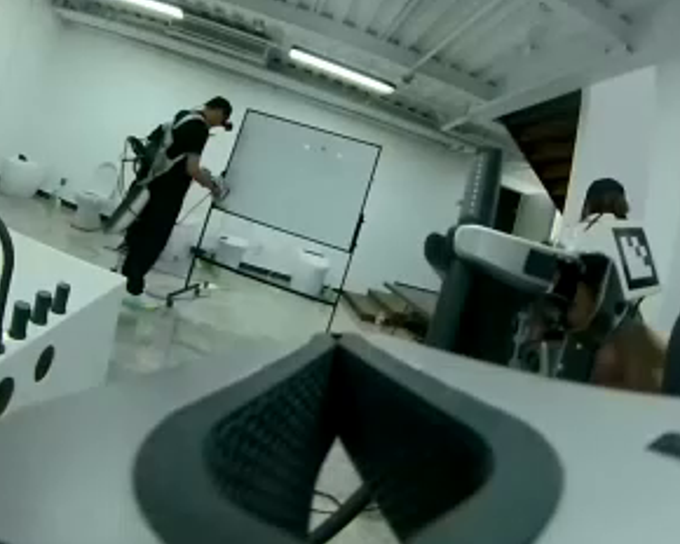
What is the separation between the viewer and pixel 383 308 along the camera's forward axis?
163.82 inches

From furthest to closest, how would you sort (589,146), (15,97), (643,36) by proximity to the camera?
(15,97) → (589,146) → (643,36)

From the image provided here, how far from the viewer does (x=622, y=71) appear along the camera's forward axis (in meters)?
1.781

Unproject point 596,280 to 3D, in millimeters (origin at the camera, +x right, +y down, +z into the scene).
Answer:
(179, 15, 224)

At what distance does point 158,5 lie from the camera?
2458 mm

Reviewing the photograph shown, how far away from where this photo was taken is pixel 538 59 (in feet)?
7.589

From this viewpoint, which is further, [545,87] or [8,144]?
[8,144]

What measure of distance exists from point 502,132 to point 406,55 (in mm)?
1883

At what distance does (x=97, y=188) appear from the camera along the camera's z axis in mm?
3513

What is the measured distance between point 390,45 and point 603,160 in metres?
2.064

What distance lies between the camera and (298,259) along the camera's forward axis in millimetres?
4215

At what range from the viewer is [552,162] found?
3365 millimetres

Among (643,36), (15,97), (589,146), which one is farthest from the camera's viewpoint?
(15,97)

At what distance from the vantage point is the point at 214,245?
3.864 meters

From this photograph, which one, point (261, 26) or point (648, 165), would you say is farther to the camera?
point (261, 26)

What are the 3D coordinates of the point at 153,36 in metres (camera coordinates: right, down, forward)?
(-2.247, -2.634, 3.186)

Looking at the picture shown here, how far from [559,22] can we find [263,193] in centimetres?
251.8

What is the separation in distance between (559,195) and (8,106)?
661.7 cm

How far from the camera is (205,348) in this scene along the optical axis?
2173mm

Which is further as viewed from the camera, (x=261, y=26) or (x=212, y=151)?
(x=212, y=151)

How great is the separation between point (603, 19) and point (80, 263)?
3030mm

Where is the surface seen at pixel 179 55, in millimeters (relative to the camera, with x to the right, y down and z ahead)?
(-2031, -2569, 3526)

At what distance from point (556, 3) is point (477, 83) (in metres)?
1.569
